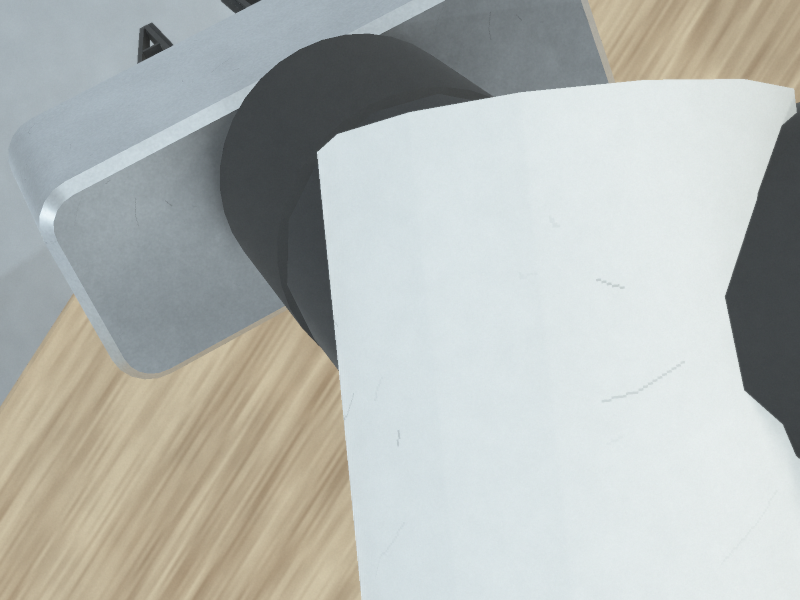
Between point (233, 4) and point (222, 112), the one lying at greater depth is point (233, 4).
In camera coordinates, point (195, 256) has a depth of 14.5 inches.
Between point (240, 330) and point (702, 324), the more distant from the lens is point (240, 330).
